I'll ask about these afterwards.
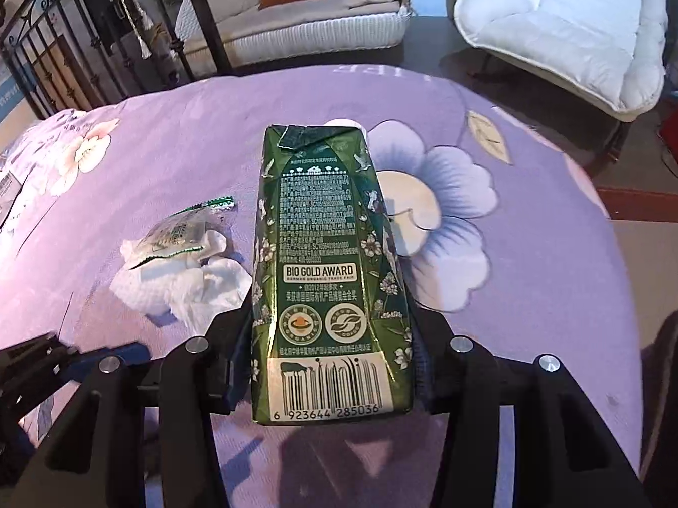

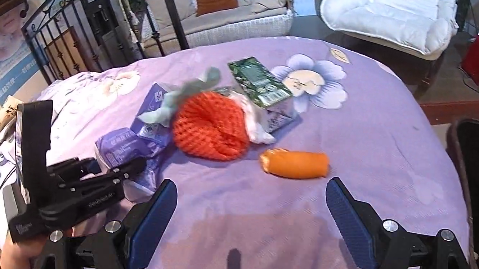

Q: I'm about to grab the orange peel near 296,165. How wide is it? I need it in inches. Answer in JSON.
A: {"result_in": 1.1}
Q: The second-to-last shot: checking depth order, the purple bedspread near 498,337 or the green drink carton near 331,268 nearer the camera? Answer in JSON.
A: {"result": "green drink carton"}
